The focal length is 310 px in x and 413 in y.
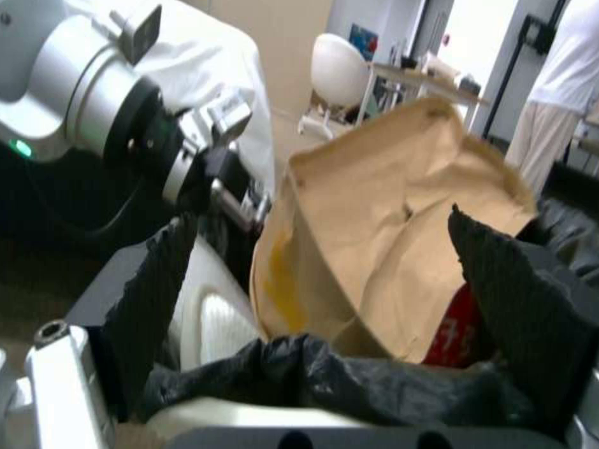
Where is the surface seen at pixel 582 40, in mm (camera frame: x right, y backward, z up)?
(1707, -1878, 834)

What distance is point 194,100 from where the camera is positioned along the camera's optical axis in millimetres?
511

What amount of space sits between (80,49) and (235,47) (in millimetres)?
371

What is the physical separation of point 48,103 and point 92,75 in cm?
3.4

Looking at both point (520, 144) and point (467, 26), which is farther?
point (467, 26)

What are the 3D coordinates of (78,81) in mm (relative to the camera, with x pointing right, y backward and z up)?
(-161, -225, 78)

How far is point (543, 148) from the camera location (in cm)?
213.4

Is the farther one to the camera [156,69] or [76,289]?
[76,289]

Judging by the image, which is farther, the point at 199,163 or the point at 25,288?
the point at 25,288

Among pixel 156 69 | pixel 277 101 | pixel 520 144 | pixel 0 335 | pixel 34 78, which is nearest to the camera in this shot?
pixel 34 78

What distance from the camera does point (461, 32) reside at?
161.57 inches

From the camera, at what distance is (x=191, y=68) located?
0.516 m

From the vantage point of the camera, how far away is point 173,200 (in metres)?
0.269

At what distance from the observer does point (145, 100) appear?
245mm

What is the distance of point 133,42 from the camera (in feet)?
0.898

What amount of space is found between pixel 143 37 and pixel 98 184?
310mm

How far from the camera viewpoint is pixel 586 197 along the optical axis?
60.30 inches

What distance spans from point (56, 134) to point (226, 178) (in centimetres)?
12.6

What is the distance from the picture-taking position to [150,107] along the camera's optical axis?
250 millimetres

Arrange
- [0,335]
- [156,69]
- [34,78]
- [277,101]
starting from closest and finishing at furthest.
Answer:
[34,78] → [156,69] → [0,335] → [277,101]

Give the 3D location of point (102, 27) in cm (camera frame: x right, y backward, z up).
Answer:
(-16.2, -25.3, 12.1)

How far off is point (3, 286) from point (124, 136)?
0.673 metres

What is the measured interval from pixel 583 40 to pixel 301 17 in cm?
257.6
